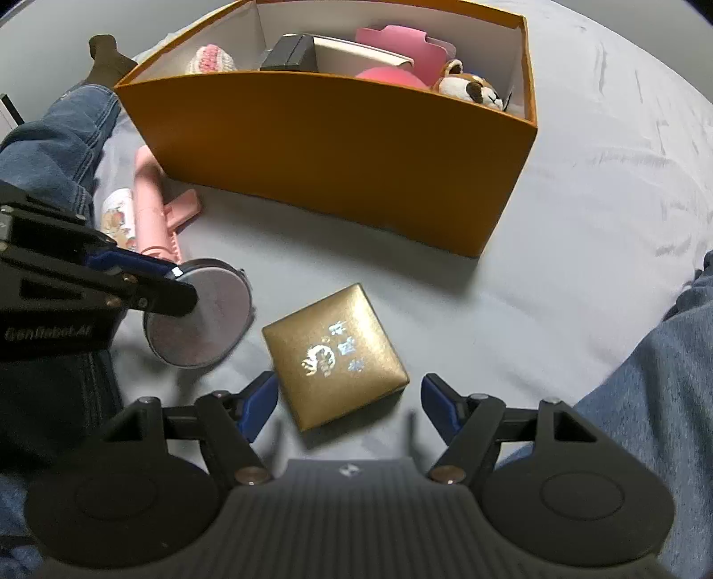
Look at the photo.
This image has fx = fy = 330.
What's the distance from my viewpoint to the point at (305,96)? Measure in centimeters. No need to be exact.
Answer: Looks like 16 cm.
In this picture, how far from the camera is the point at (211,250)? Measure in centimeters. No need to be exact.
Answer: Its depth is about 25 cm.
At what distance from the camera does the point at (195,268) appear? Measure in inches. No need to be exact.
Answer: Looks like 7 in.
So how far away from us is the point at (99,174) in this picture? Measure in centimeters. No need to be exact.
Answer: Estimated at 29 cm.
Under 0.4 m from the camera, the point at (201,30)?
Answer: yes
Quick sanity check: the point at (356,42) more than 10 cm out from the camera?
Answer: yes
